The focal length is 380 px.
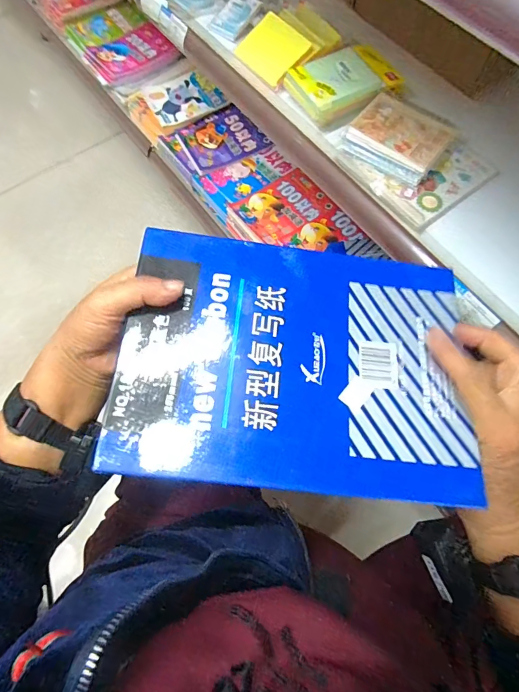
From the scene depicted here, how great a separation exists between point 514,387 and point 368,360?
9.8 cm

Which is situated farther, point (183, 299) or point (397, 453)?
point (183, 299)

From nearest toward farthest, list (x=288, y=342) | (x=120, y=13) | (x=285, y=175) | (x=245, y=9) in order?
(x=288, y=342) < (x=245, y=9) < (x=285, y=175) < (x=120, y=13)

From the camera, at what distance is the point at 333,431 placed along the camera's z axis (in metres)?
0.265

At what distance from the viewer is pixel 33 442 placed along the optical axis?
30.5cm

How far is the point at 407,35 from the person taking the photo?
59.3 cm

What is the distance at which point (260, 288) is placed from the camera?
0.991 feet

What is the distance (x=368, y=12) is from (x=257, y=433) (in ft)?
2.328

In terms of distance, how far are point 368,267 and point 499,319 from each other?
0.682ft

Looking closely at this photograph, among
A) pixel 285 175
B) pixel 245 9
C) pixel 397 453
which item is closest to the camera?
pixel 397 453

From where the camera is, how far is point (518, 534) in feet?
0.879

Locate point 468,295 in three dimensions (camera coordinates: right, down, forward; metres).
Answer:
(0.243, -0.059, 0.446)

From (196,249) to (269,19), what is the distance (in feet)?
1.611

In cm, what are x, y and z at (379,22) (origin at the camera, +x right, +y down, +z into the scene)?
(19.1, -51.4, 60.9)

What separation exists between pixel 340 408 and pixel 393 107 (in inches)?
17.76

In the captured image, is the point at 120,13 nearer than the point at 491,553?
No

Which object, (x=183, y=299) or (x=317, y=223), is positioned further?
(x=317, y=223)

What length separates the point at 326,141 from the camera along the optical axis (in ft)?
1.690

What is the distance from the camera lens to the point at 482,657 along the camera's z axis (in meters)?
0.283

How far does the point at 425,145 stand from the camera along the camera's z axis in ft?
1.580

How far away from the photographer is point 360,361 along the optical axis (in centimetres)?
28.8

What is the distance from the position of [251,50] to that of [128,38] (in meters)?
0.720

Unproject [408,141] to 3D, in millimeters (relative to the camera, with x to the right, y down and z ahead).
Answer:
(188, -258, 484)
